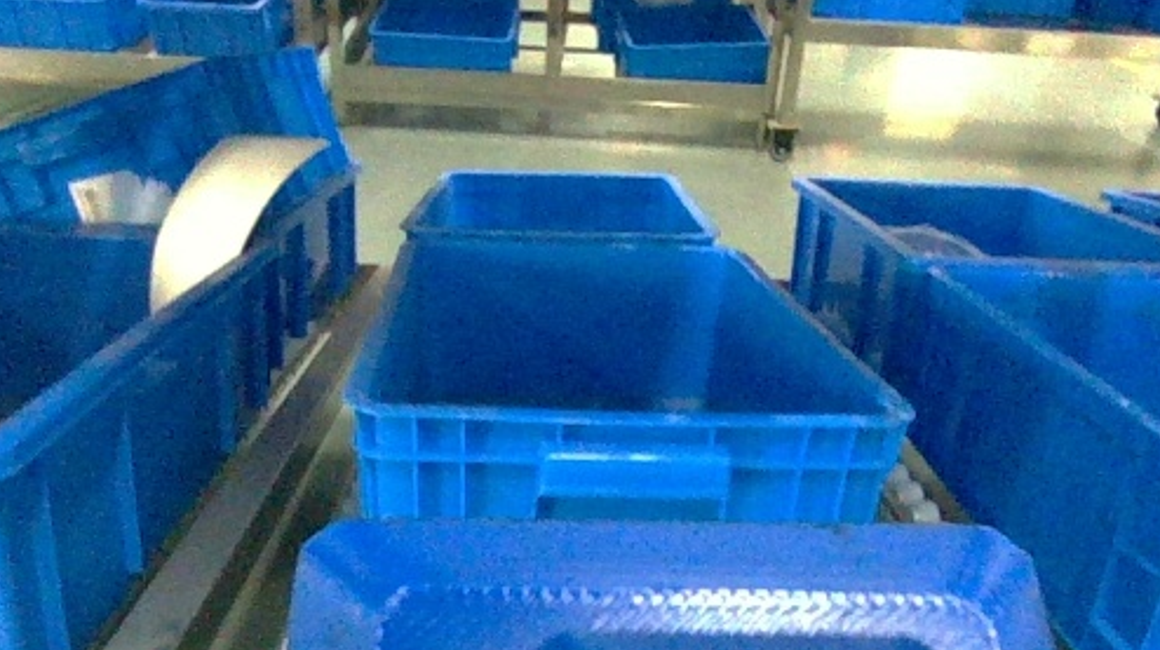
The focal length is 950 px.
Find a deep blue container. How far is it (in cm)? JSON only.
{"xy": [696, 383], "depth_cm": 92.5}
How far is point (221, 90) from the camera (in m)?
0.88
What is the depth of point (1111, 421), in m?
0.55
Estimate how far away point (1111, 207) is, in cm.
126.1
